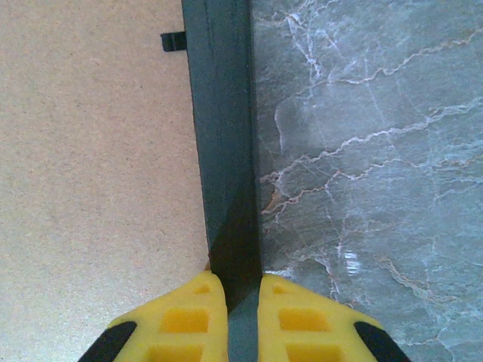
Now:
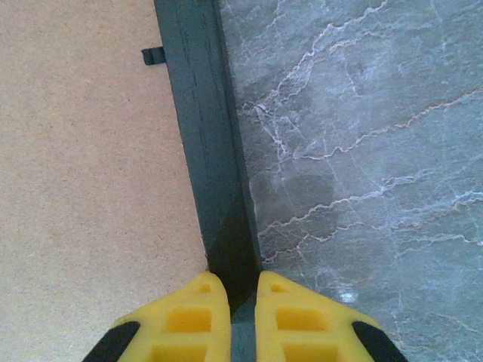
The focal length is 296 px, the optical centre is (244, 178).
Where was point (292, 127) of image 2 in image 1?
[329, 43]
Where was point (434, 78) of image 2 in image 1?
out of view
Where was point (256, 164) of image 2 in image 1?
[284, 87]
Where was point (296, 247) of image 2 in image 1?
[325, 186]
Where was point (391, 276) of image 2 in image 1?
[427, 220]
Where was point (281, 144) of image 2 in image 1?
[314, 64]
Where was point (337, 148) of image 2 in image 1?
[380, 70]
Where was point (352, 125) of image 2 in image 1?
[401, 41]
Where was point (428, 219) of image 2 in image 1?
[476, 157]
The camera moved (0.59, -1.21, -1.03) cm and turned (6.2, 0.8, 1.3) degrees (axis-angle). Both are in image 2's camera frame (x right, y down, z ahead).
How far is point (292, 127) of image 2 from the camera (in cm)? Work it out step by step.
Match in image 1: (329, 43)
Lens distortion: small
Without the rotation = (329, 43) rotated by (-6.2, -0.8, -1.3) degrees = (319, 79)
Shift in y = 79 − 127 = -48 px
Pixels from centre = 79 − 178 = -99 px
Depth = (focal length × move down − pixels from centre × move ahead) ÷ shift = (296 × (-1.21) − (-99) × (-1.03)) ÷ (-48) = (-358.16 − 101.97) ÷ (-48) = -460.13 ÷ (-48) = 9.6 cm
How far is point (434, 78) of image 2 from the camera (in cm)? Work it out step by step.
Match in image 1: out of view, so can't triangulate
Depth by eye ≈ 8.7 cm
